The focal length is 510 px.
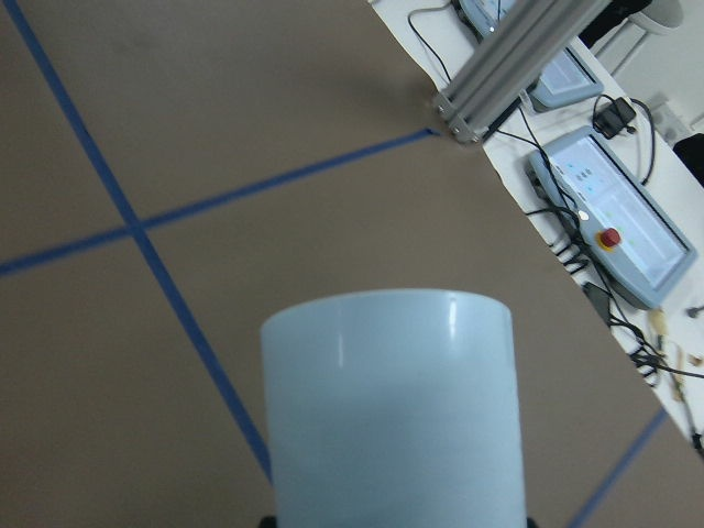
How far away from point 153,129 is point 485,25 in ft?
2.308

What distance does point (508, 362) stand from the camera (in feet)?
0.490

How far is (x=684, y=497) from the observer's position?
1.651ft

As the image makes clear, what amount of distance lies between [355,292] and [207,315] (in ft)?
0.422

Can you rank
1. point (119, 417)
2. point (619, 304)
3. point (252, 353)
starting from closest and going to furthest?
point (119, 417), point (252, 353), point (619, 304)

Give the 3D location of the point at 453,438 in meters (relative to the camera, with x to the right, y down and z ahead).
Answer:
(0.025, 0.043, 0.125)

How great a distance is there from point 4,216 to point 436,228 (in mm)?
364

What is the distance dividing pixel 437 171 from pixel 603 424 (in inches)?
12.06

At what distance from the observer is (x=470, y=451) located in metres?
0.127

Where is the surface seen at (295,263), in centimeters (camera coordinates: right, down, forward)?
(-4.9, 0.1, 42.7)

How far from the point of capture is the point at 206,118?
45.4 cm

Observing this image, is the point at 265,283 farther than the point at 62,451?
Yes

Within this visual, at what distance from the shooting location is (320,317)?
0.436ft

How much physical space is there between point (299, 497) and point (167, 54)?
44.8 cm

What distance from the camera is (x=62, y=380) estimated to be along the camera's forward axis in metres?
0.316

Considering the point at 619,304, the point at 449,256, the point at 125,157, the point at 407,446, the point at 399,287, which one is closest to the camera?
the point at 407,446

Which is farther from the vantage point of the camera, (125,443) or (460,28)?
(460,28)

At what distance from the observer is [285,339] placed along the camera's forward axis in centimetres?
14.0

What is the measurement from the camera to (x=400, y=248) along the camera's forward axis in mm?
485

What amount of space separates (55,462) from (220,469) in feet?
0.316

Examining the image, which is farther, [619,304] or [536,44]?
[619,304]

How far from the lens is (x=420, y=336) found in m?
0.128

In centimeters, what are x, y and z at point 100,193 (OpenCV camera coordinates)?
(-18.9, -5.2, 38.1)
